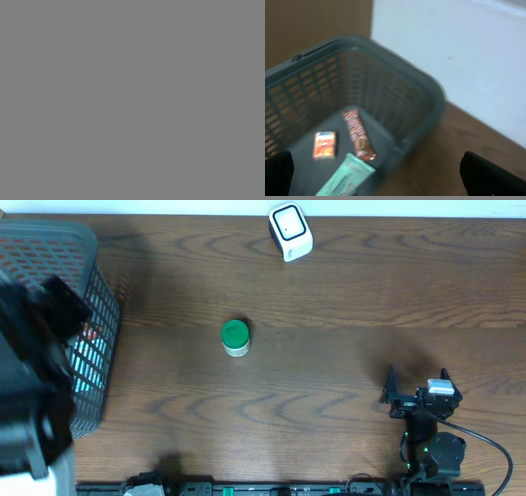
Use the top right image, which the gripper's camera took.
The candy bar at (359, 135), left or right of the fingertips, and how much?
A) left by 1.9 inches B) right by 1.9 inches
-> A) left by 1.9 inches
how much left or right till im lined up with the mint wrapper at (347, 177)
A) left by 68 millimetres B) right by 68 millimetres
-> A) left by 68 millimetres
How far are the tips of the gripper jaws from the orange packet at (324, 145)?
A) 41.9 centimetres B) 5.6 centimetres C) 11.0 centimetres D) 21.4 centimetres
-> A) 41.9 centimetres
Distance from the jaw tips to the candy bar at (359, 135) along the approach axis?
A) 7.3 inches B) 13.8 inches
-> B) 13.8 inches
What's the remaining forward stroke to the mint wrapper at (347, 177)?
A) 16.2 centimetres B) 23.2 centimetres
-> B) 23.2 centimetres
